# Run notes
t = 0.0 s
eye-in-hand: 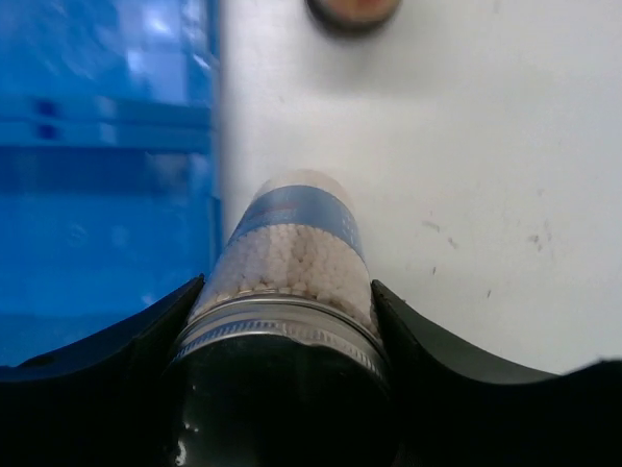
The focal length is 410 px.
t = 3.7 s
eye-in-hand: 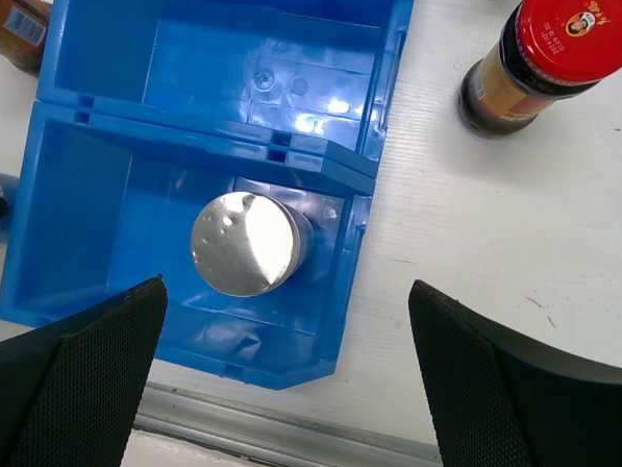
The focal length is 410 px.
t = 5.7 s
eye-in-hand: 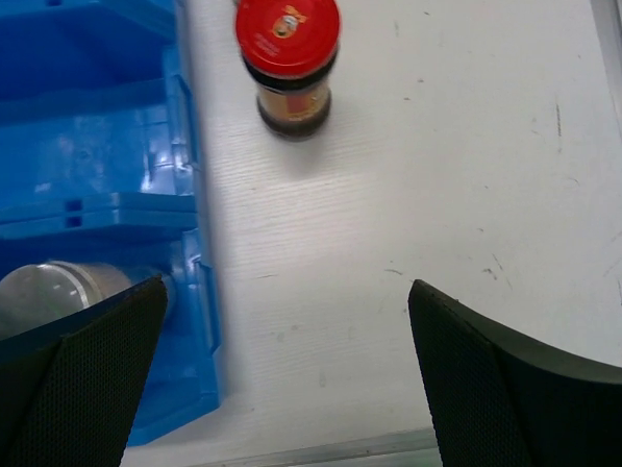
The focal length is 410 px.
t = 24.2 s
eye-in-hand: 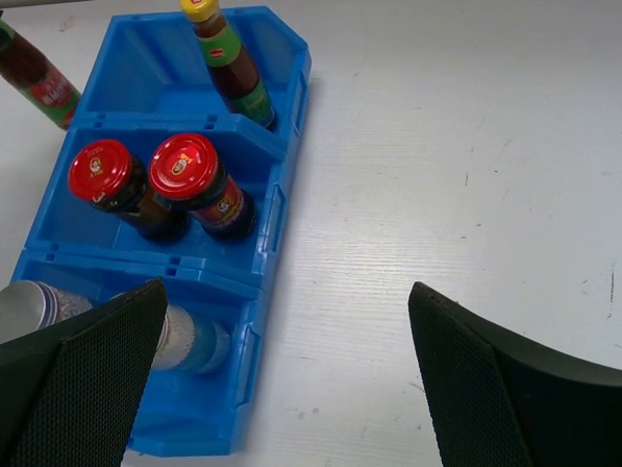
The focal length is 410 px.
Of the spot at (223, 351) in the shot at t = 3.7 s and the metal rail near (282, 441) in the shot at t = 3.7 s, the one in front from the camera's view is the spot at (223, 351) in the shot at t = 3.7 s.
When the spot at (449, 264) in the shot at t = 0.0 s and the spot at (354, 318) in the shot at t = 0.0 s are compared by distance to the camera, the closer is the spot at (354, 318) in the shot at t = 0.0 s.
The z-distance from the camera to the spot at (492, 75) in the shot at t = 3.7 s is 28.1 centimetres.
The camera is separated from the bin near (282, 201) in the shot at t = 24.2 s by 45.9 centimetres.
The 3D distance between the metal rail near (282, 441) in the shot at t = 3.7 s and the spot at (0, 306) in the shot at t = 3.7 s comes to 25.4 centimetres.
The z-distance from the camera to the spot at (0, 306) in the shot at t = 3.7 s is 27.2 centimetres.
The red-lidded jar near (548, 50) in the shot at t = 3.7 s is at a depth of 22.6 centimetres.
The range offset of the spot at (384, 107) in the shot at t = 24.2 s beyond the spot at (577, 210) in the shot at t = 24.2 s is 8.8 centimetres.
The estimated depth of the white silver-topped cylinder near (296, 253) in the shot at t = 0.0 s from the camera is 12.2 centimetres.
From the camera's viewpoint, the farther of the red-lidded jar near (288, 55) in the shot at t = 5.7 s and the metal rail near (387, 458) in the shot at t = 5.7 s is the metal rail.
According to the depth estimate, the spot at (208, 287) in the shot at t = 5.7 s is 33.2 centimetres from the camera.
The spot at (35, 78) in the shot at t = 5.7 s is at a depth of 35.5 centimetres.
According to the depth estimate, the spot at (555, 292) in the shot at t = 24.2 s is 40.1 centimetres from the camera.
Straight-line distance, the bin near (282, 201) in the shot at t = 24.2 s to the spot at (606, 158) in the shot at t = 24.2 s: 35.1 centimetres.
